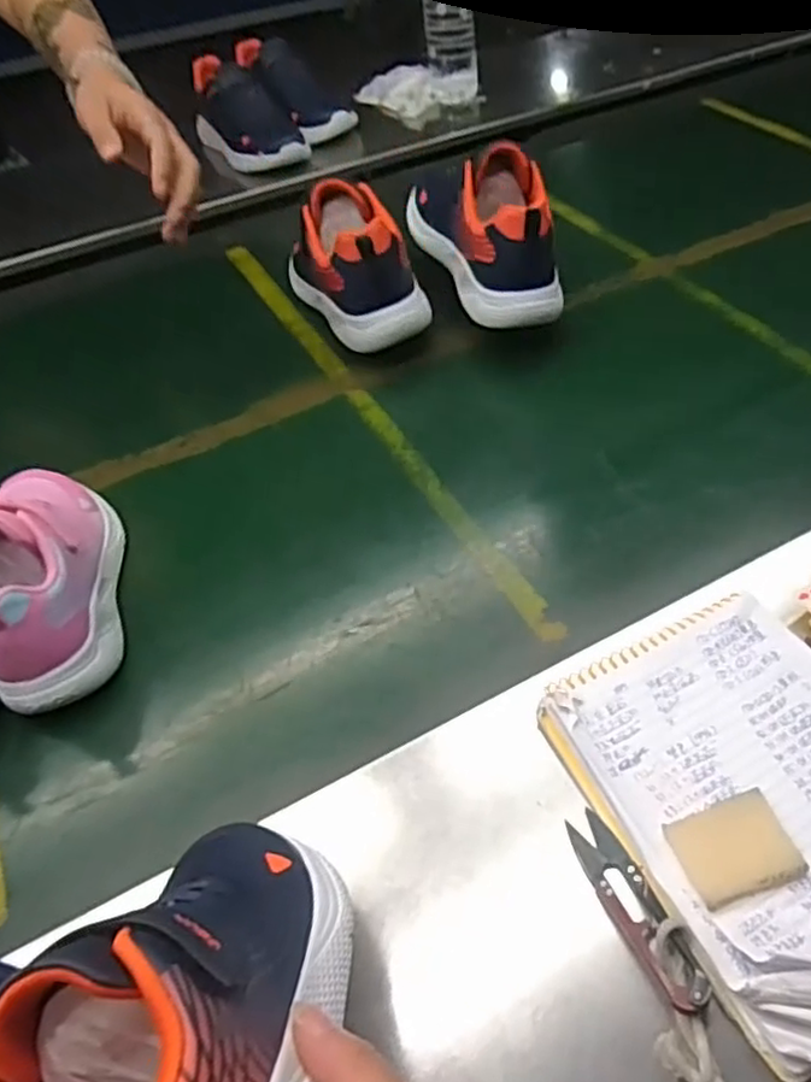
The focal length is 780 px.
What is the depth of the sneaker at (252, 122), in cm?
95.6
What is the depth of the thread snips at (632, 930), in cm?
36.7
